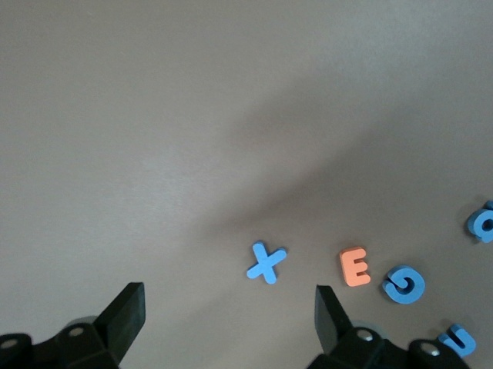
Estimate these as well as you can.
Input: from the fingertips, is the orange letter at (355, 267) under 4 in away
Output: nope
